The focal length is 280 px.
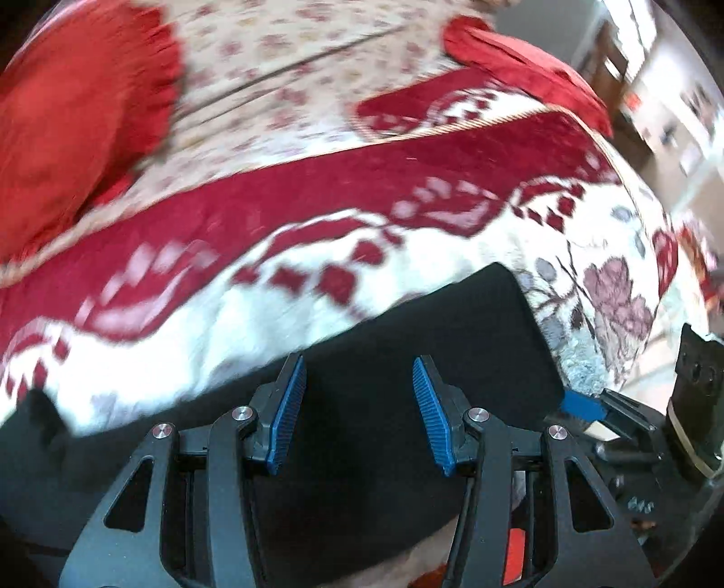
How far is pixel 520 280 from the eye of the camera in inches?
8.13

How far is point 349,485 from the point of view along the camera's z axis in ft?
0.355

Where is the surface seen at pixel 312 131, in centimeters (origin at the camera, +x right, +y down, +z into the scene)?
(-6.7, -23.9, 35.0)

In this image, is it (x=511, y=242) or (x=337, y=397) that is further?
(x=511, y=242)

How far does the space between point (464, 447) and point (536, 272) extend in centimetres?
19.4

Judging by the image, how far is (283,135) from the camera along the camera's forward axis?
1.114ft

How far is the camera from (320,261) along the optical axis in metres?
0.180

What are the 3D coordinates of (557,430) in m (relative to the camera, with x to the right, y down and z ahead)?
(0.064, 0.043, 0.065)

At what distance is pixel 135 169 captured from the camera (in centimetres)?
25.7

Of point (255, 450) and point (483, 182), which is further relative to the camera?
point (483, 182)

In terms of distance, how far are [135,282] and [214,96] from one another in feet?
0.940

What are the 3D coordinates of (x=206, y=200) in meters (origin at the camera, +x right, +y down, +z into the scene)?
(-0.123, -0.077, 0.192)

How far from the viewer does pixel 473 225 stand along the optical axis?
229 mm

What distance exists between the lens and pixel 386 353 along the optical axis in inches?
5.39

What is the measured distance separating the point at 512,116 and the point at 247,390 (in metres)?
0.413

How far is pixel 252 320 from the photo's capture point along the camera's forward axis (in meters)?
0.150

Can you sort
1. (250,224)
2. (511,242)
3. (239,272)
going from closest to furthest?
(239,272), (250,224), (511,242)

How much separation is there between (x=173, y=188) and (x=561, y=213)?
0.437 meters

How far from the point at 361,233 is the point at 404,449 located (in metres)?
0.142

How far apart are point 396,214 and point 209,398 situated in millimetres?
180

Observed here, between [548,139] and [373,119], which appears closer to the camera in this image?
[548,139]

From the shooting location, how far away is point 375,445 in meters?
0.118

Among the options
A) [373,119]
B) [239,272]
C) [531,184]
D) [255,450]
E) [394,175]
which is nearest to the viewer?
[255,450]
